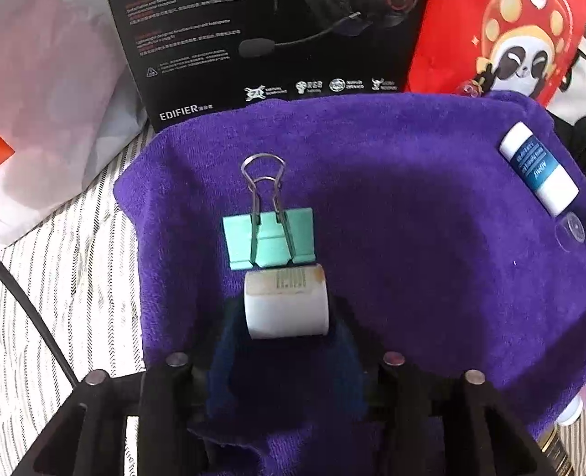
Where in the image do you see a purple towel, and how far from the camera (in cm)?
[426, 215], 15.2 cm

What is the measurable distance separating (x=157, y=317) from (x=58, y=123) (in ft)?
0.419

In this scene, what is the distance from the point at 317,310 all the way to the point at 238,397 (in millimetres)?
52

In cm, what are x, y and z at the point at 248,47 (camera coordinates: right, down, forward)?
(-2.7, -12.2, 14.7)

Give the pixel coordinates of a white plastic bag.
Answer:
[24,91]

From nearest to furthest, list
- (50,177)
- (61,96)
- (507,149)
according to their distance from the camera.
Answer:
(61,96) → (50,177) → (507,149)

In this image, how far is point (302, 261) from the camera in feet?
0.438

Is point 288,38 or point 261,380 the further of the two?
point 288,38

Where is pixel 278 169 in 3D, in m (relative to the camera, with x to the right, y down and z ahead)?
(-0.008, -0.040, 0.159)

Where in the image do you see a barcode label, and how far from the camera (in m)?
(291, 279), 0.105 m

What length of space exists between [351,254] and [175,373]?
0.328ft

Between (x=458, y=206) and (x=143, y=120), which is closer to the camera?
(x=458, y=206)

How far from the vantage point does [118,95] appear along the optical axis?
0.150 metres

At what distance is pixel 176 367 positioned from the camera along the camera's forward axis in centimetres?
7.2

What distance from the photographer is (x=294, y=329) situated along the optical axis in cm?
10.3

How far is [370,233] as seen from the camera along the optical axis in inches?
5.73

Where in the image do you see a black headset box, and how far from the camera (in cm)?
(270, 10), 12.7 cm

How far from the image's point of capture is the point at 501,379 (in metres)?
0.107

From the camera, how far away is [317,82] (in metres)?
0.184

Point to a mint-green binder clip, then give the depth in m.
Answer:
(269, 240), 0.127 m

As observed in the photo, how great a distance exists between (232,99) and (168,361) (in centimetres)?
17.4

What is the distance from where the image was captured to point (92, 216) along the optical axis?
15.5cm
